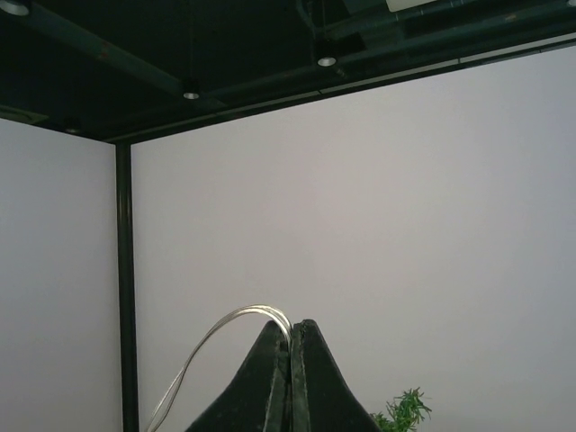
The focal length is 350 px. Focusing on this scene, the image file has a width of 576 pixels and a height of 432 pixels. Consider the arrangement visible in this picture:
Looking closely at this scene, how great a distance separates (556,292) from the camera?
21.58 inches

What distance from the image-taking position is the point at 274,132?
0.773 metres

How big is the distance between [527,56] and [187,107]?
3102 millimetres

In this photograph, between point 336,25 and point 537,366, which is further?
point 336,25

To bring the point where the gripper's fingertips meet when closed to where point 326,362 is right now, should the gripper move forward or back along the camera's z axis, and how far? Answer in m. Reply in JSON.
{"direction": "back", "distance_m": 0.027}

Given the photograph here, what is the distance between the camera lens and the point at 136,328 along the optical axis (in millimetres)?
943

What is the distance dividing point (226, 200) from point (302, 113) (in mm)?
263

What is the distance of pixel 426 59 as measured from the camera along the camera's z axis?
2844 millimetres

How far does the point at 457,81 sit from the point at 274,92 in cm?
277.9

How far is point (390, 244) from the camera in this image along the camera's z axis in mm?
660

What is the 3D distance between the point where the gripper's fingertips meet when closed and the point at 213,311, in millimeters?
782

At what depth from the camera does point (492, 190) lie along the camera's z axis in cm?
59.0

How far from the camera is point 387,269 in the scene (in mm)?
661

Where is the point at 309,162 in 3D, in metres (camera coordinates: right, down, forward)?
(0.045, -0.108, 0.735)

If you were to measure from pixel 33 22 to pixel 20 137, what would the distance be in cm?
177.2

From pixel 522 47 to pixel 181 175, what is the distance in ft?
9.454

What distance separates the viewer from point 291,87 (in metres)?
3.166

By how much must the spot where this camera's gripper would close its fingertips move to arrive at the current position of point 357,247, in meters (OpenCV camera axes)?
(0.135, 0.031, 0.591)

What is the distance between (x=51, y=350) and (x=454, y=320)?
0.846 metres

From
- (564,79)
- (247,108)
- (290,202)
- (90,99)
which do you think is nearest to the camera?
(564,79)

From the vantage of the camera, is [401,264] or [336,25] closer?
[401,264]

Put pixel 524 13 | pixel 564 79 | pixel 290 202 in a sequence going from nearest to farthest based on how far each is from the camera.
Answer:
pixel 564 79 → pixel 290 202 → pixel 524 13

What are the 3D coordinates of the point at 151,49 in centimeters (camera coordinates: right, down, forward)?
(-95.6, -115.5, 245.6)

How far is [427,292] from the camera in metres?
0.630

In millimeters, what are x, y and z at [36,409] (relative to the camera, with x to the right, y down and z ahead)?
(-538, 419, 747)

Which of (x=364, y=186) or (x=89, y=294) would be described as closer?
(x=364, y=186)

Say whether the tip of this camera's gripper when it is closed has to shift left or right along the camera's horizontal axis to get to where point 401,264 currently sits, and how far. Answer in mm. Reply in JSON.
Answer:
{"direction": "right", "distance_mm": 210}
